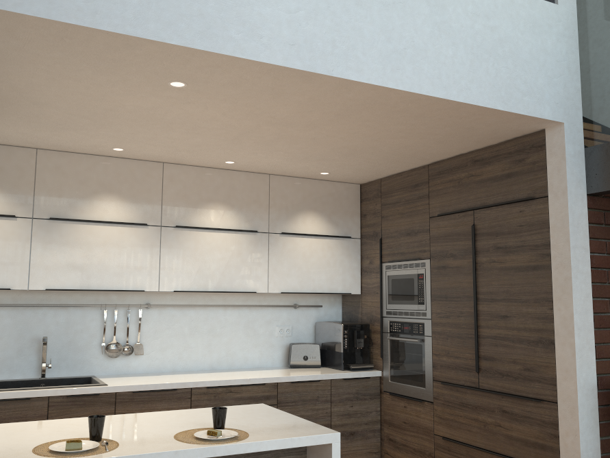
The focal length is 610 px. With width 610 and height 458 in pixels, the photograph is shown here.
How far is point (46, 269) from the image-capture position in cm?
401

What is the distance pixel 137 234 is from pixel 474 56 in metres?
2.55

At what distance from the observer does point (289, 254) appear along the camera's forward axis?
487cm

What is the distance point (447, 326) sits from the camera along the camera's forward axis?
4.18 meters

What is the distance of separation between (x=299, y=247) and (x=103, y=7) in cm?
291

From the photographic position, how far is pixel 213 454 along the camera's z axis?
90.5 inches

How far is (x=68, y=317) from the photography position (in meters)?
4.34

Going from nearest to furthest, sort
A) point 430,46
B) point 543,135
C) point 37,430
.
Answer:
point 37,430 < point 430,46 < point 543,135

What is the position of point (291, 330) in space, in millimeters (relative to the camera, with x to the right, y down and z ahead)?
(-111, 856, 5155)

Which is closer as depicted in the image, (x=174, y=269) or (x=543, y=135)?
(x=543, y=135)

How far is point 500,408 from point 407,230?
1483 mm

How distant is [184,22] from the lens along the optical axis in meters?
2.42

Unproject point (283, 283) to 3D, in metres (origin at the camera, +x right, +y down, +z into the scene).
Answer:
(-0.17, 0.43, 4.81)

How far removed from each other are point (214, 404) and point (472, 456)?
5.67 feet

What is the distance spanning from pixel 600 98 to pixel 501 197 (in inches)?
31.0

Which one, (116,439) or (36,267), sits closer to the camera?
(116,439)

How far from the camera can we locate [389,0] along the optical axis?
293 cm

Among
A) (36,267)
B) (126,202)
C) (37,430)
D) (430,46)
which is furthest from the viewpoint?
(126,202)

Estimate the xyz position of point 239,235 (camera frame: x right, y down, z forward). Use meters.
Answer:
(-0.51, 0.05, 4.68)

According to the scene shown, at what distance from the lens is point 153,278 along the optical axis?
171 inches

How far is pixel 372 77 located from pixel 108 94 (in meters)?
1.29

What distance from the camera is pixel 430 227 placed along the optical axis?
4395 mm

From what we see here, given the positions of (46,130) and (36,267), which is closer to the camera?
(46,130)
